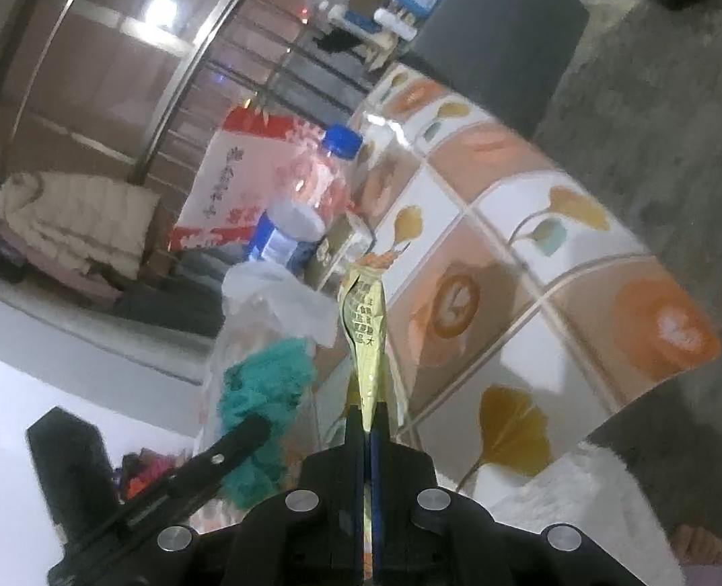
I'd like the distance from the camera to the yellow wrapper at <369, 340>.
122 millimetres

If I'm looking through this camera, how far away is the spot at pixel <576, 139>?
834 millimetres

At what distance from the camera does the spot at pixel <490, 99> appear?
900 millimetres

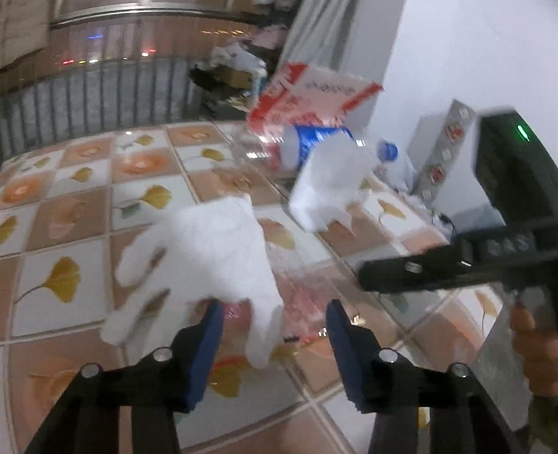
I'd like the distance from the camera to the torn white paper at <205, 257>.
176 millimetres

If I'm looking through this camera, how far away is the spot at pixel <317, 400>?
130 millimetres

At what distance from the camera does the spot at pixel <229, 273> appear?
172 millimetres

